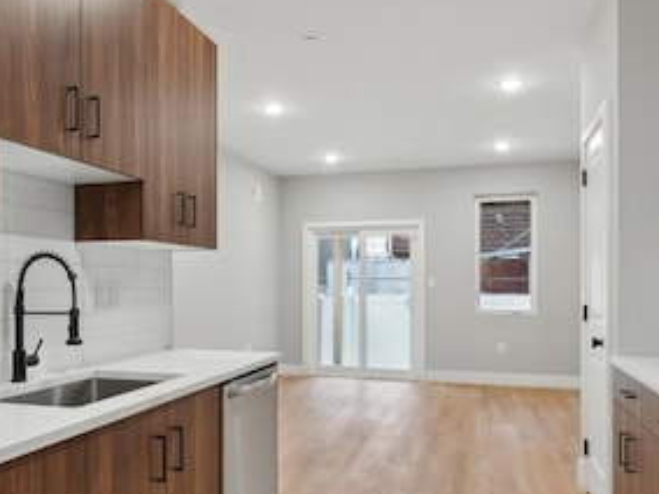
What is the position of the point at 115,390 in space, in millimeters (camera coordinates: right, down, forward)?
(-817, 545, 2244)

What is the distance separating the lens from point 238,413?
2356mm

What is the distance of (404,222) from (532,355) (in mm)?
2203

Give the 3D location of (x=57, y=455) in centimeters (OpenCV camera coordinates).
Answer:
(-63, 48, 134)

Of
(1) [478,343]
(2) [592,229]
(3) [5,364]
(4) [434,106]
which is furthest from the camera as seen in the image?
(1) [478,343]

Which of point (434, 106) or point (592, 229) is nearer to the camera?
point (592, 229)

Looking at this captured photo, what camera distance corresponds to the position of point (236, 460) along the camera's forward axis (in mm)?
2345

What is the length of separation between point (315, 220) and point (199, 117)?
5452 millimetres

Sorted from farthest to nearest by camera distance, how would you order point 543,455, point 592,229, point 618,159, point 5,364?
point 543,455, point 592,229, point 618,159, point 5,364

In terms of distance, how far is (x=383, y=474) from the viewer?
12.9 feet

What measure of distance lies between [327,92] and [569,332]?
433cm

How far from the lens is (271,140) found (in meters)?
6.36

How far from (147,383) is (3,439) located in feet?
3.31

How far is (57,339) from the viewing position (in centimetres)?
230

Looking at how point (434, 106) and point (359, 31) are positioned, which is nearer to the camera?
point (359, 31)

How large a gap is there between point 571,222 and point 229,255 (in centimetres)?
396

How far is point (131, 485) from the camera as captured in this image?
1.64 meters

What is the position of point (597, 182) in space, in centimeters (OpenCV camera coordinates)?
(143, -33, 345)

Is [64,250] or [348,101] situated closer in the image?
[64,250]

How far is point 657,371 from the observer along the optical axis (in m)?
2.32

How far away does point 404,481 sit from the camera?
3.80 meters

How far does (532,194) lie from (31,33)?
261 inches

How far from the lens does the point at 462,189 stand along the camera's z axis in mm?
7736
